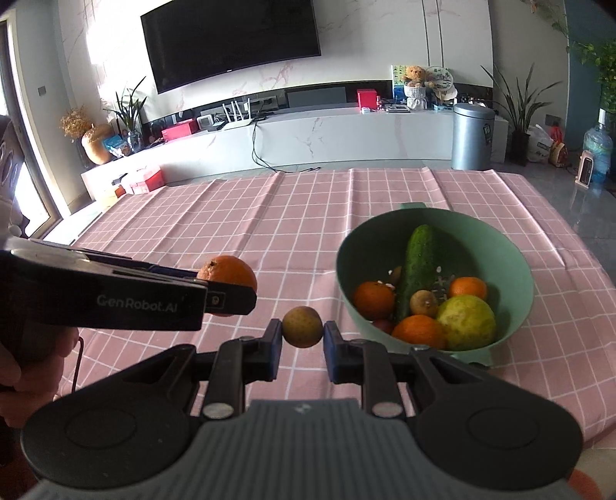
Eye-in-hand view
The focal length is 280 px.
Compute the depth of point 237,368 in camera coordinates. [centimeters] Depth: 7.6 centimeters.
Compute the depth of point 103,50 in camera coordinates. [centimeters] Depth: 145.6 centimeters.
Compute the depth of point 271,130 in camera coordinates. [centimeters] Depth: 167.3 centimeters.
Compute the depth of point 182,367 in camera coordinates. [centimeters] Depth: 7.4 centimeters.
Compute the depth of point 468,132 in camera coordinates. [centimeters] Depth: 127.3 centimeters.
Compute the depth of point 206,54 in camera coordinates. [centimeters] Depth: 148.5 centimeters.
